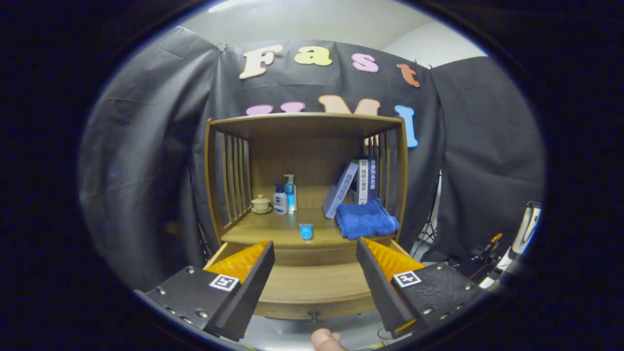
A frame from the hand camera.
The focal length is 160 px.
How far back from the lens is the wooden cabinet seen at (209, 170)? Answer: Around 35.9 cm
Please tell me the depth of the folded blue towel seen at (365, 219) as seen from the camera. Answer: Around 42.3 cm
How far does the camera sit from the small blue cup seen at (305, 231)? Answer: Around 42.7 cm
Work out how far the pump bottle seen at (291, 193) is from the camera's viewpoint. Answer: Around 64.9 cm
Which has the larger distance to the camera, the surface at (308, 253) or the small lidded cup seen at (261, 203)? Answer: The small lidded cup seen at (261, 203)
